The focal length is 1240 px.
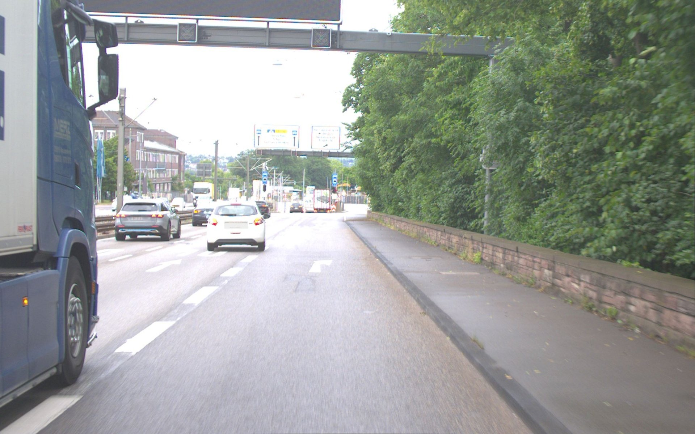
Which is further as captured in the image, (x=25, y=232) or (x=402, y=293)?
(x=402, y=293)

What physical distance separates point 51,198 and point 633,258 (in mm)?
10081

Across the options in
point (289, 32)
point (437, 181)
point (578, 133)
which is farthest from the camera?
point (437, 181)

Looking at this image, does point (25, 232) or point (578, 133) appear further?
point (578, 133)

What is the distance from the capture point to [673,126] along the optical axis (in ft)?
51.6

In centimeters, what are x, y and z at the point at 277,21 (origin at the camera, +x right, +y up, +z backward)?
(-170, 478, -3126)

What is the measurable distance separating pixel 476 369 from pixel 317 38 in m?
21.2

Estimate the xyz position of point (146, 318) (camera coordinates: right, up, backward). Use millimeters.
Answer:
(-2551, -1343, -15891)

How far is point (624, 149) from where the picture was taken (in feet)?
57.0

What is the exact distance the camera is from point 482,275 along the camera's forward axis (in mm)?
24874

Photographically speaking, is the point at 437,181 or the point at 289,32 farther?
the point at 437,181

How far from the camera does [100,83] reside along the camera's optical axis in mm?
9993

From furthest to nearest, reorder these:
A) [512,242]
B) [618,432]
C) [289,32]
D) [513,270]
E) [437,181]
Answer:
[437,181] → [289,32] → [512,242] → [513,270] → [618,432]

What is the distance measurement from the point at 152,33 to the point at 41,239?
2331 centimetres

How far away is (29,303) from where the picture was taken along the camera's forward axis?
834 cm

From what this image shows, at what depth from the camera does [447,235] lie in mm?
37382

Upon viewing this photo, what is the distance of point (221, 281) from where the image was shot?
22925 millimetres

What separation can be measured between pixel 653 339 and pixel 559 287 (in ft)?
17.9

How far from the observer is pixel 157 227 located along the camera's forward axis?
139 feet

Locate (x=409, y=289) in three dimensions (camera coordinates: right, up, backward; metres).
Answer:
(1.10, -1.31, -21.27)

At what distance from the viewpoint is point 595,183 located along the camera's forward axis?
18.9m

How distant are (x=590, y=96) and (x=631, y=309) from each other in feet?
21.2

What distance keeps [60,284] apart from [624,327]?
7.28 m
